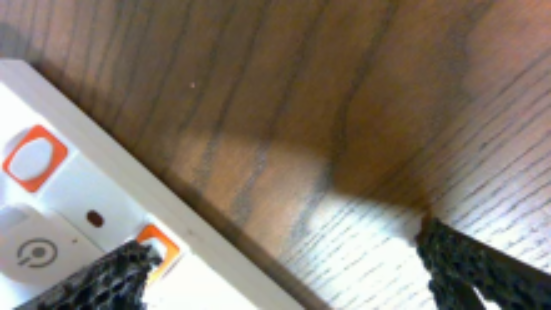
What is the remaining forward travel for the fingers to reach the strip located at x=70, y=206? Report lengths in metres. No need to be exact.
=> 0.01 m
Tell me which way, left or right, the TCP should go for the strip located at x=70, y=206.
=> left
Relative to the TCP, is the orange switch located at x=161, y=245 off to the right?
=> no
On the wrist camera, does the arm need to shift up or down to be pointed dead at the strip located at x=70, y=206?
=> up
